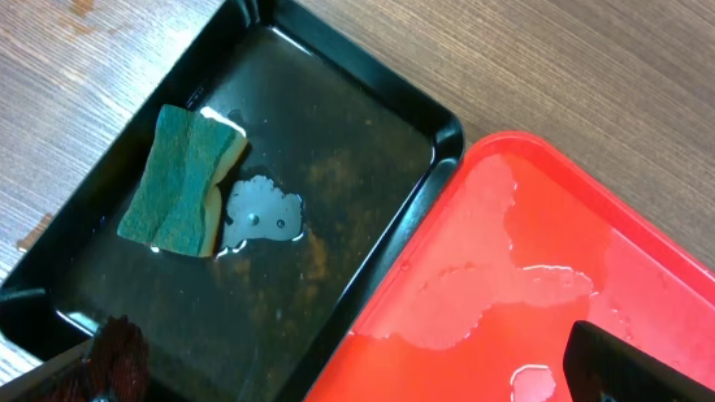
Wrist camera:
the surface at (x=160, y=141) camera range	270 millimeters.
the surface at (x=670, y=328) camera range	336 millimeters.
the surface at (x=350, y=141) camera range	316 millimeters.
the surface at (x=35, y=25) camera range	299 millimeters.
the surface at (x=473, y=56) camera range	339 millimeters.
the surface at (x=449, y=350) camera range	313 millimeters.
est. distance the surface at (x=449, y=350) to the surface at (x=670, y=328)	184 millimeters.
the surface at (x=27, y=358) depth	279 millimeters.
